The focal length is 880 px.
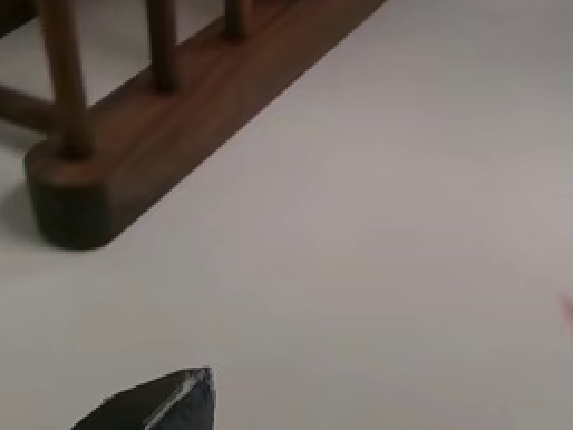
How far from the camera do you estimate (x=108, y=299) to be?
207 mm

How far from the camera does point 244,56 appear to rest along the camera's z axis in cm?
26.5

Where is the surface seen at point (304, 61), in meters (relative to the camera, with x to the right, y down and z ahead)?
(0.006, -0.049, 0.294)

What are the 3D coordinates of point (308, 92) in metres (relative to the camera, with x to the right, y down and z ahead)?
(0.008, -0.038, 0.287)

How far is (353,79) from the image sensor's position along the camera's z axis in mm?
294

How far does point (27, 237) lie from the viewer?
0.737 feet

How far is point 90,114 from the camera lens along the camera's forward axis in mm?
235

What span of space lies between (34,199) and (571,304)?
0.13 metres

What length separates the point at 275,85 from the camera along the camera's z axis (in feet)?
0.92

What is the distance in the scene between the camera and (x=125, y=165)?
0.727 feet

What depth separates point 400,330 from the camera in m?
0.20

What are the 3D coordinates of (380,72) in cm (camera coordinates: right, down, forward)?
(3.1, -4.7, 29.9)

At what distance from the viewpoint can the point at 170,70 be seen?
243 mm

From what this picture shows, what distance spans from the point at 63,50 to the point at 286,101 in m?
0.09
